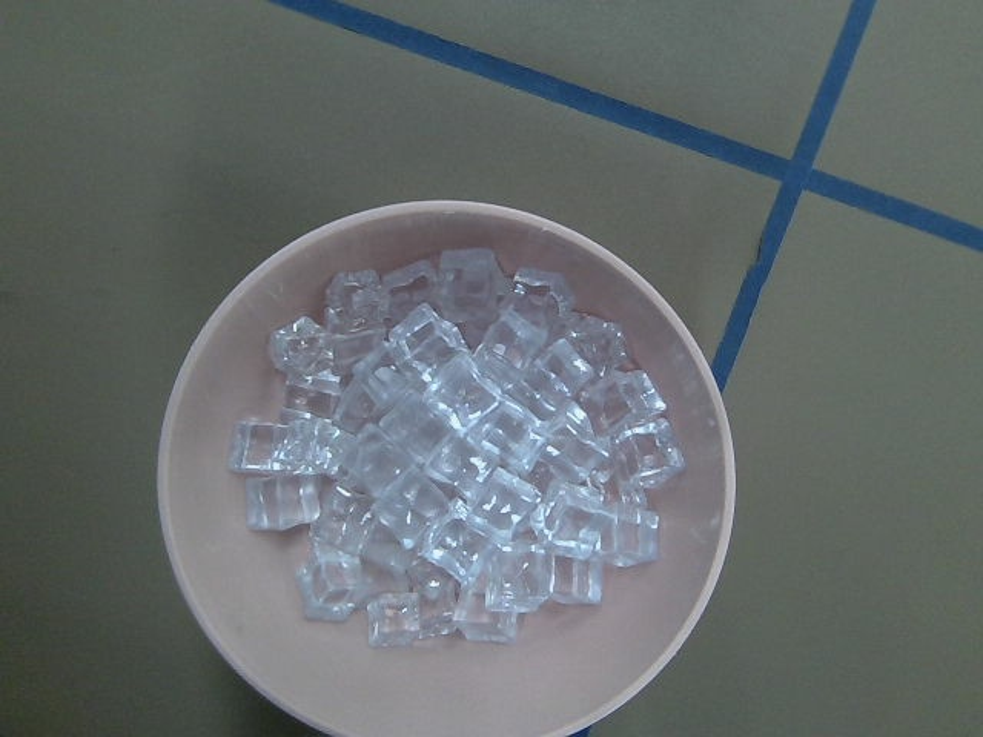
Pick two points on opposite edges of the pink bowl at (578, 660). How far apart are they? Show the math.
Actual size ≈ 19.9 cm
Opposite edges: (158, 469), (733, 469)
Apparent size = 733 − 158 = 575 px
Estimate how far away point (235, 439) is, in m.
0.29
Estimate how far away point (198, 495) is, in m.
0.27
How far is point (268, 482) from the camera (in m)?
0.29
